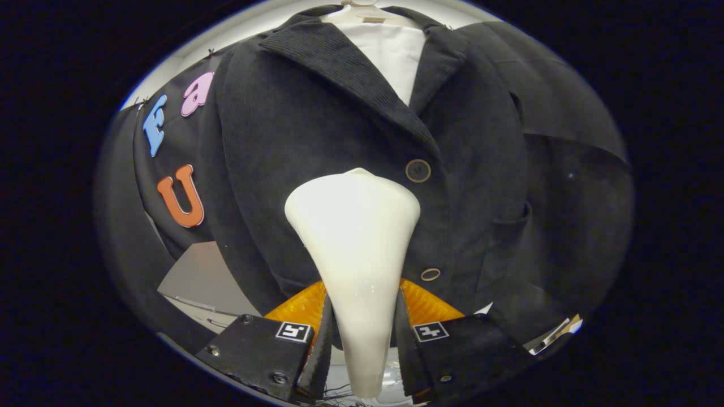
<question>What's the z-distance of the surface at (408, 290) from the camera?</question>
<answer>108 mm</answer>
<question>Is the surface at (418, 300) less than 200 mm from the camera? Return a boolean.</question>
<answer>True</answer>
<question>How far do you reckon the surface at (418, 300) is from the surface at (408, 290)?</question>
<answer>15 mm</answer>
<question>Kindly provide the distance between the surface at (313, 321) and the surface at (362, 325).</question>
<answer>31 mm</answer>
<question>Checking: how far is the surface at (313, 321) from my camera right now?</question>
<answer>71 mm</answer>
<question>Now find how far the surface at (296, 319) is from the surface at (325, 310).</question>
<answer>18 mm</answer>
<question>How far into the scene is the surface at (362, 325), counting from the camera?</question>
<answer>85 mm</answer>
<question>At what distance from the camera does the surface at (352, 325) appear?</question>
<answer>86 mm</answer>
